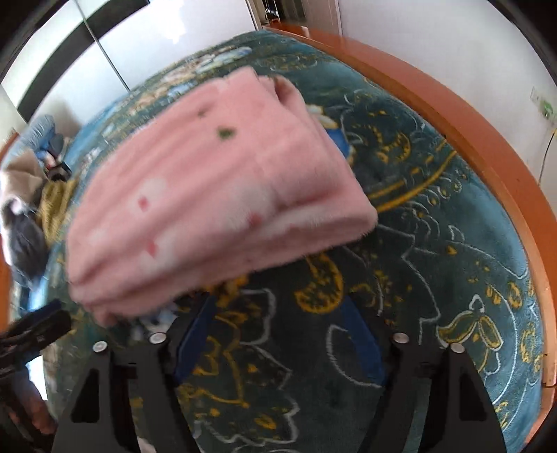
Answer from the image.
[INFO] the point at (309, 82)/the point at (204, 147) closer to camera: point at (204, 147)
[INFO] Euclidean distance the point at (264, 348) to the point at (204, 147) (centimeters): 13.9
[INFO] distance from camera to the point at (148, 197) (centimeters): 11.7
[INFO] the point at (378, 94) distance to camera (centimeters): 23.4
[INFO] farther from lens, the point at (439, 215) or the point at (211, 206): point at (439, 215)
